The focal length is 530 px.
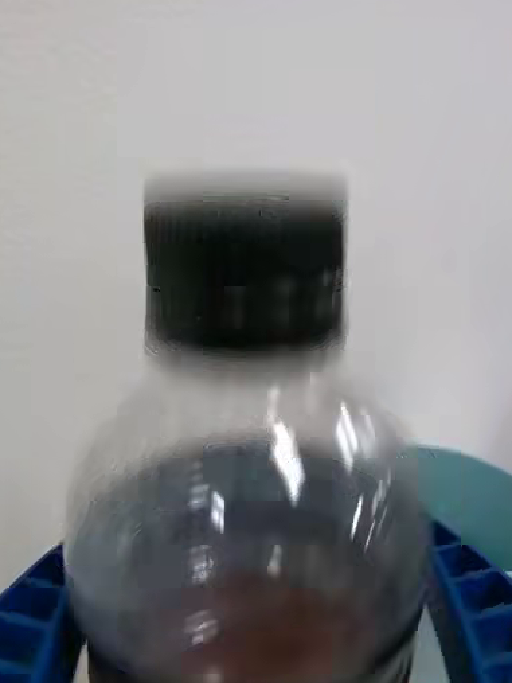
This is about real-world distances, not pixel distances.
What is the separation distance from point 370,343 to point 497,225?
20.9 cm

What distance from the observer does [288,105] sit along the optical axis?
0.285 meters

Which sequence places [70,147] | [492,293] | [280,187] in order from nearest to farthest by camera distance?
[70,147], [280,187], [492,293]

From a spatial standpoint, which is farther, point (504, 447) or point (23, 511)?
point (504, 447)

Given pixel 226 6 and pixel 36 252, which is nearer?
pixel 36 252

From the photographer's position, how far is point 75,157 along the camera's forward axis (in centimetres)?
21.5

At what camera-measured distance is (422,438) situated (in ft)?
1.790

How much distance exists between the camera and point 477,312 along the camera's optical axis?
1.784 ft

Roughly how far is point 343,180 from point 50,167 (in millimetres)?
187

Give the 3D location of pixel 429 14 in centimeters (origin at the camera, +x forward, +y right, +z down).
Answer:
(34.6, 11.1, -20.9)

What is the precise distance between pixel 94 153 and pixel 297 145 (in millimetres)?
122

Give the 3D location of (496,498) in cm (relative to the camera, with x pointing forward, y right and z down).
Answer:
(45.5, 21.3, 13.9)

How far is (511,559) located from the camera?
0.425m

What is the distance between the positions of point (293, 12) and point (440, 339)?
0.322 meters

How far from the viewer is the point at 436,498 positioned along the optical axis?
48.0 centimetres

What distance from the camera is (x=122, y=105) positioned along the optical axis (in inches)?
8.77

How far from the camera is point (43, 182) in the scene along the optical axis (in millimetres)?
209

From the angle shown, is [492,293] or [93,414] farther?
[492,293]

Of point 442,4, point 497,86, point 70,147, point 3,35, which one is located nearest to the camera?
point 3,35

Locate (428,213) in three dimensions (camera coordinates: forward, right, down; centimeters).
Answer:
(41.7, 13.5, -10.0)

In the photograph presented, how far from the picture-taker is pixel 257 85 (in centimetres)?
26.7

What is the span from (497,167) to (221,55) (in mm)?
327

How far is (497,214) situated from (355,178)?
23.4 cm
